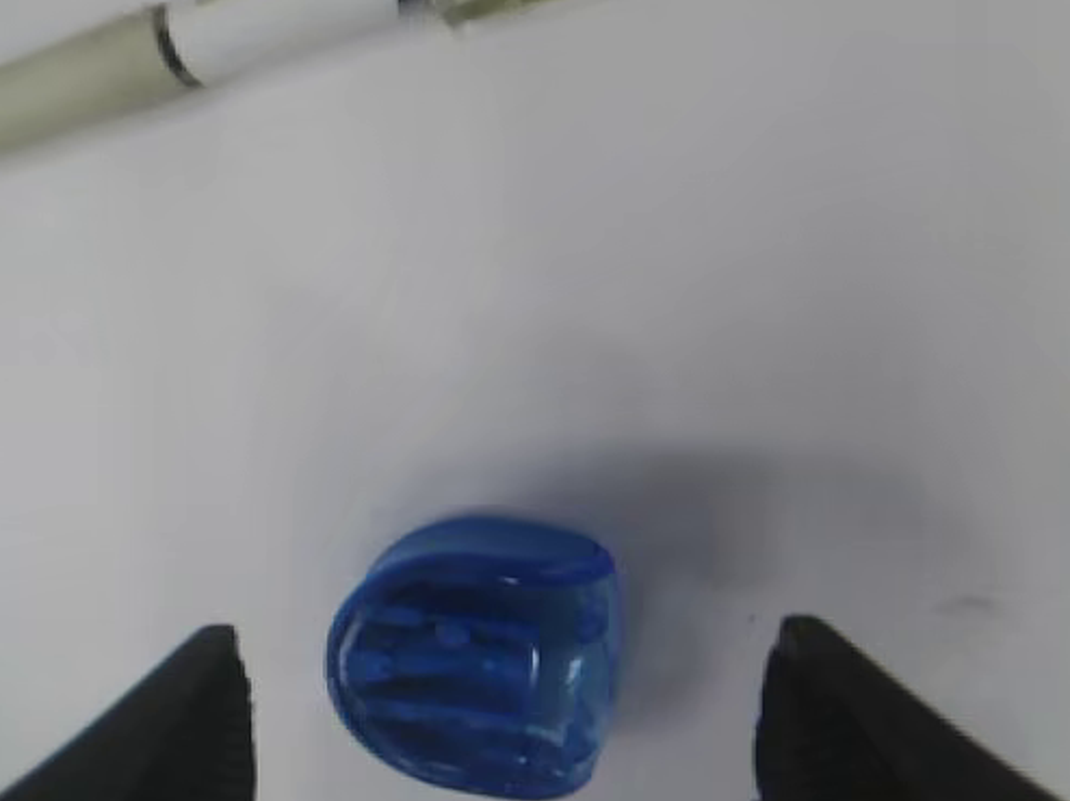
- the blue pencil sharpener seen at (479, 661) aperture needed: 0.040 m
- the blue pencil sharpener seen at (479, 661) depth: 0.148 m
- the beige pen seen at (180, 48) depth from viewpoint: 0.146 m
- depth at the white desk seen at (895, 276): 0.145 m
